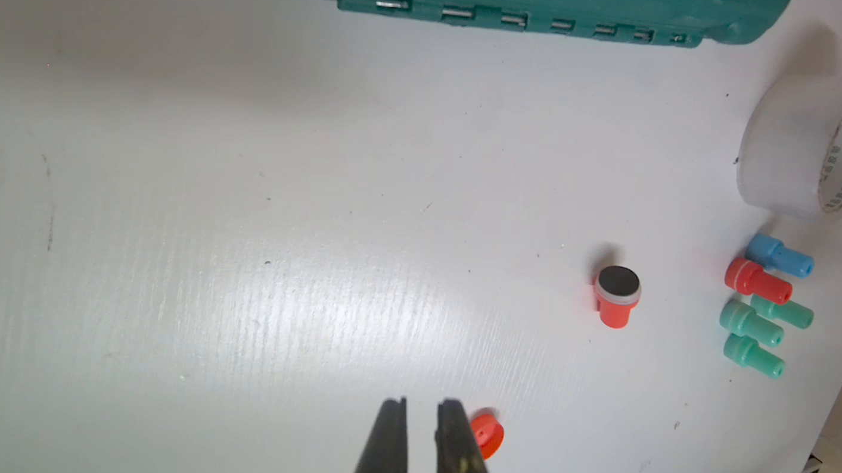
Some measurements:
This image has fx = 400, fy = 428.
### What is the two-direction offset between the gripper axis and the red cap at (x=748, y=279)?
The gripper should go 10.4 inches right and 4.5 inches down.

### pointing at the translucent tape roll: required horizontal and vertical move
10.2 inches right and 0.5 inches up.

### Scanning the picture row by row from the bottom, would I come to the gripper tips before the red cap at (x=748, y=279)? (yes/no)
Yes.

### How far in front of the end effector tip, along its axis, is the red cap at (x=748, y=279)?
7.7 inches along the approach axis.

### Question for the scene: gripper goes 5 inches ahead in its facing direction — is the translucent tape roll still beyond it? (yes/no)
Yes.

